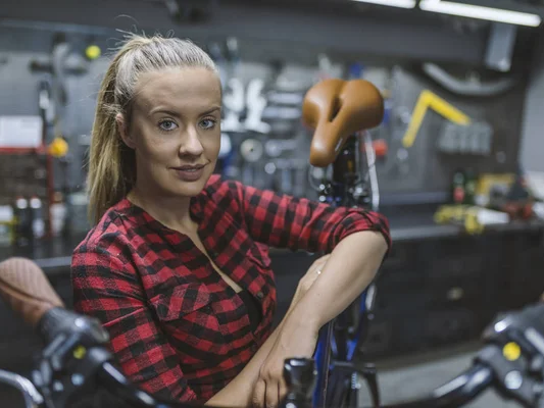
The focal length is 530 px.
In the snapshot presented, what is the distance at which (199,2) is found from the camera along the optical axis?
8.98 feet

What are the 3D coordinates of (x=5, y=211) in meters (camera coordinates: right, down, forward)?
(-1.21, 0.03, 2.38)

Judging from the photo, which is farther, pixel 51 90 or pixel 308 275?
pixel 51 90

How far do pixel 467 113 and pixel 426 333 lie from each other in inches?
65.5

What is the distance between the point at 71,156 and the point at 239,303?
1991mm

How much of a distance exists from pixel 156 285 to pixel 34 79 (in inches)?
83.4

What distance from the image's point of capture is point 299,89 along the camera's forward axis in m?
3.09

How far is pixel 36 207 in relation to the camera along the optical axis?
2.45 m

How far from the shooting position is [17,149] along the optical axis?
2.45m

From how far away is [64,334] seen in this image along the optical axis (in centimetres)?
53

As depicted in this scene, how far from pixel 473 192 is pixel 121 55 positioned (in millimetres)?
3336

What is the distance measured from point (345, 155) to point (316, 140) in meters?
0.16

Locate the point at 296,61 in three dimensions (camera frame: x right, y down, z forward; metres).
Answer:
(0.15, -0.86, 3.18)

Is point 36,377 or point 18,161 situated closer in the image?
point 36,377

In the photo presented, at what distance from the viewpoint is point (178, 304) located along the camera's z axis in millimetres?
879

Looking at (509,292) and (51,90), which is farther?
(509,292)

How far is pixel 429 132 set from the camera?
3680 millimetres

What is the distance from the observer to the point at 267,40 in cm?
303

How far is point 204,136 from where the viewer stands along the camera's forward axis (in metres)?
0.84

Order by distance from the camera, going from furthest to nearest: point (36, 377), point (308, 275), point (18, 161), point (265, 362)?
1. point (18, 161)
2. point (308, 275)
3. point (265, 362)
4. point (36, 377)

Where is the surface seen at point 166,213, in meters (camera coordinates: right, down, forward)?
(-0.20, 0.02, 0.98)

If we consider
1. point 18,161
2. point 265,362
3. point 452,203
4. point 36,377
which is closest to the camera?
point 36,377

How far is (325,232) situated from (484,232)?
2264mm
